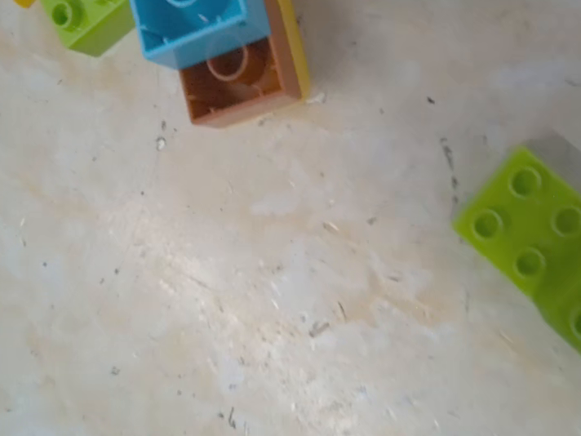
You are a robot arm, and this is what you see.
Depth to the spot at (317, 135), please. Maybe 19.6 centimeters.
Depth reading at the spot at (321, 95)? About 19.3 centimeters.
The spot at (364, 95) from the spot at (321, 95), distance? Roughly 1.5 centimeters in a straight line.
Depth to the spot at (315, 257), please. Depth: 20.2 centimeters.
How far from the camera would you say the spot at (137, 208) is? About 22.1 centimeters from the camera.
